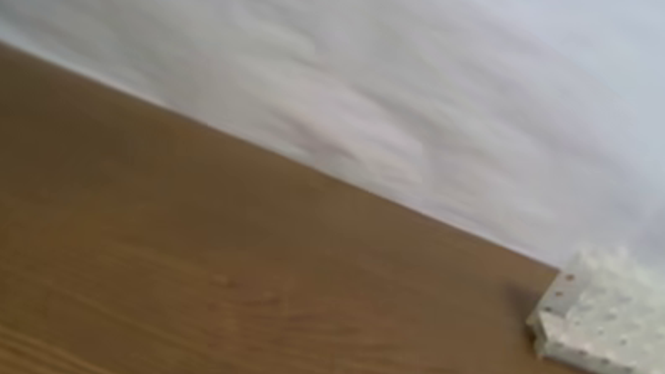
1. Pick the nearer of point x=427, y=136 and point x=392, y=290.
That's point x=392, y=290.
2. Pick the nearer of point x=188, y=319 and point x=577, y=210.
That's point x=188, y=319.
3. Pick the nearer of point x=536, y=113 and point x=149, y=245.
That's point x=149, y=245.
4. Camera distance of point x=449, y=25?
Its depth is about 56.0 cm.
5. How far is it from point x=392, y=290 over to point x=536, y=113?
roughly 25.6 cm
6. What's the spatial distance between point x=149, y=245 and point x=188, y=319?
Looks like 8.2 cm.
7. Calculate the distance from point x=449, y=25 to point x=427, y=136.
11.6 cm
